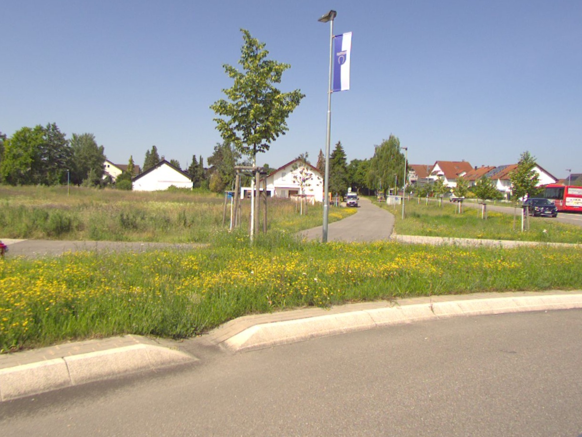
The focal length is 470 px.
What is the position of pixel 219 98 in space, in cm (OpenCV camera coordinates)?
(-144, -232, 929)

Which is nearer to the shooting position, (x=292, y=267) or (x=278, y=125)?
(x=292, y=267)

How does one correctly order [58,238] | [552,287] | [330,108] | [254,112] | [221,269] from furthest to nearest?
[58,238], [330,108], [254,112], [552,287], [221,269]

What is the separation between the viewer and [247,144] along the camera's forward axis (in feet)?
32.4

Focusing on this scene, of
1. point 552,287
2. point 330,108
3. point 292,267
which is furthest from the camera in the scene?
point 330,108

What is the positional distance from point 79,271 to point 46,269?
44 centimetres

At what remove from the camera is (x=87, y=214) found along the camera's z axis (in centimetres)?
2069

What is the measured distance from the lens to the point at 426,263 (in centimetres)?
794

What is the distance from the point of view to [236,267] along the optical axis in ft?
22.9

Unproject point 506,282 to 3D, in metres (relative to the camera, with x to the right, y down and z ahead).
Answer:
(3.16, 0.91, 7.69)

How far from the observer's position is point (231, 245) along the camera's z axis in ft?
29.1

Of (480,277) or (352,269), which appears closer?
(352,269)

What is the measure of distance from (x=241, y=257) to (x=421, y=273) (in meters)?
2.70

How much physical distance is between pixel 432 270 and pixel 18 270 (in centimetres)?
588

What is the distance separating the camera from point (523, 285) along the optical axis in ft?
25.6

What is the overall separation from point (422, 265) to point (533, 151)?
23.9 metres

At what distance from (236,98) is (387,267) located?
4.36m

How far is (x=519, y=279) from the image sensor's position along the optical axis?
7.93 m

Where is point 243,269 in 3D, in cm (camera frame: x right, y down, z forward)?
(-75, 77, 740)

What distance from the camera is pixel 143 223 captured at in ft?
64.7

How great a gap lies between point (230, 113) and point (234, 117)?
0.45 m

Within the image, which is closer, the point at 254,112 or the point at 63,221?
the point at 254,112

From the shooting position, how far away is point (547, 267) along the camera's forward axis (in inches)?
323
